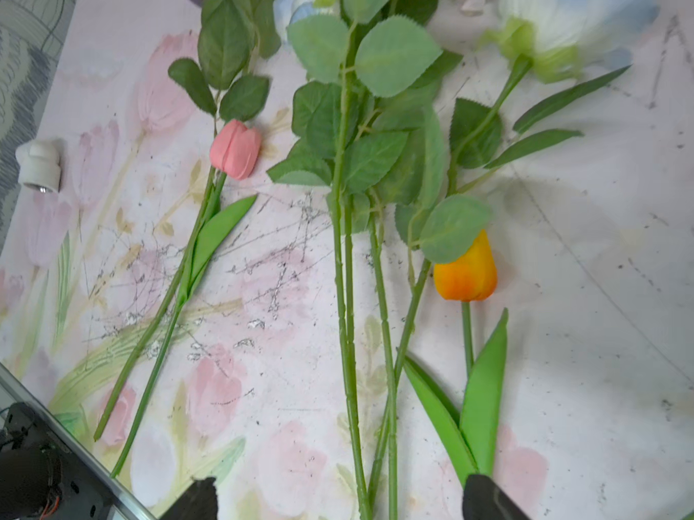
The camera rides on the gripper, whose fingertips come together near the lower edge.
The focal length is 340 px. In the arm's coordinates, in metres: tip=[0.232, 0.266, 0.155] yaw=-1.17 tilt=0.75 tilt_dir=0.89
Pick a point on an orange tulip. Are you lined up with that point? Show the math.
Orange tulip: at (465, 279)
Going straight down, the gripper lands at: (427, 423)
Error right in the image ≈ 0.031 m
Error up in the image ≈ 0.080 m
Image right, in the arm's axes = (cos(yaw), sin(yaw)) = (cos(-1.17), sin(-1.17)) = (0.390, -0.921)
Image up, in the arm's axes = (-sin(yaw), cos(yaw)) = (0.921, 0.390)
Move = error right × image right + error up × image up = 0.031 × (0.390, -0.921) + 0.080 × (0.921, 0.390) = (0.086, 0.003) m
Target = tip + move = (0.232, 0.266) + (0.086, 0.003) = (0.318, 0.269) m
Distance to move = √(0.086² + 0.003²) = 0.086 m
Lined up (within 0.02 m)? 0.086 ≥ 0.02, so no
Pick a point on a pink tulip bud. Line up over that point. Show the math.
Pink tulip bud: at (234, 152)
Going straight down, the gripper lands at: (427, 423)
Error right in the image ≈ -0.142 m
Error up in the image ≈ 0.195 m
Image right, in the arm's axes = (cos(yaw), sin(yaw)) = (cos(-1.17), sin(-1.17)) = (0.390, -0.921)
Image up, in the arm's axes = (-sin(yaw), cos(yaw)) = (0.921, 0.390)
Move = error right × image right + error up × image up = -0.142 × (0.390, -0.921) + 0.195 × (0.921, 0.390) = (0.124, 0.207) m
Target = tip + move = (0.232, 0.266) + (0.124, 0.207) = (0.356, 0.473) m
Distance to move = √(0.124² + 0.207²) = 0.241 m
Lined up before moving (within 0.02 m)? 0.241 ≥ 0.02, so no
